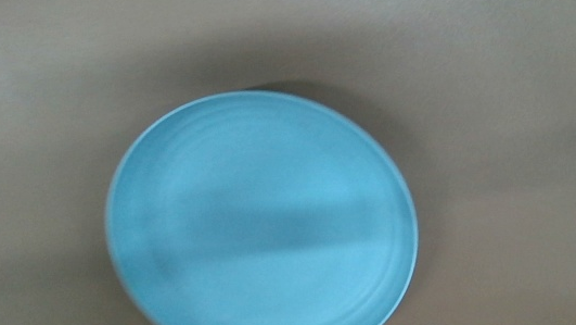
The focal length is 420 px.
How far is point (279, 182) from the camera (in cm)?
27.9
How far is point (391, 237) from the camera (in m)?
0.283
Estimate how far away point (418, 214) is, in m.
0.285
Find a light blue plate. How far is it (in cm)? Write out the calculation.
Position in the image: (261, 227)
Edge pixels: (106, 229), (417, 229)
Apparent size = 417 - 106 = 311 px
Physical size: about 20.7 cm
Depth = focal length * physical size / apparent size = 420 * 20.7 / 311 = 28.0 cm
